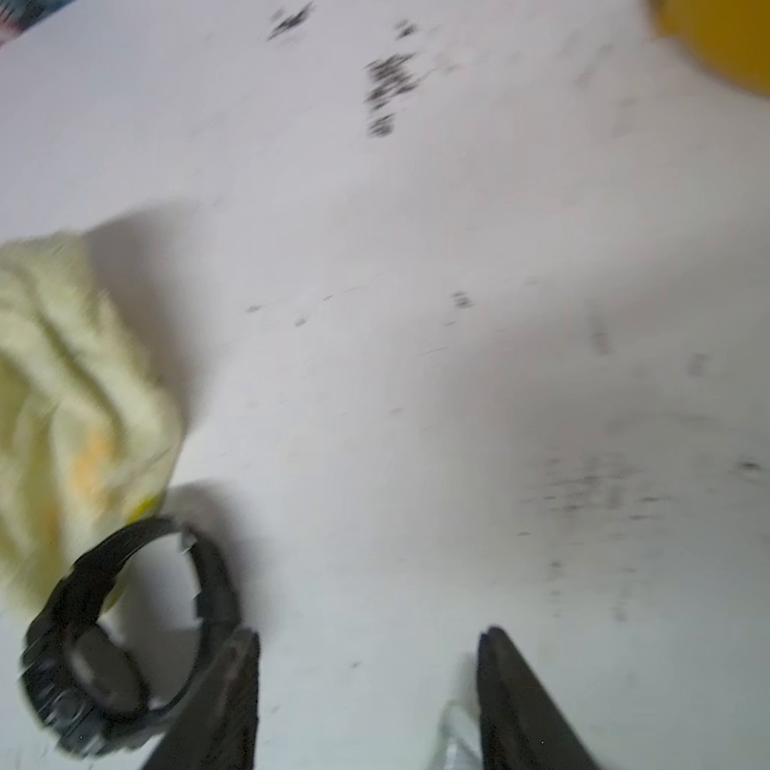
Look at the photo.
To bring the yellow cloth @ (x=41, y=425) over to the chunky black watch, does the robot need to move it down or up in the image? down
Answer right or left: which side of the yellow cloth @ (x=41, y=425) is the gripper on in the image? right
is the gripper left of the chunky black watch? no
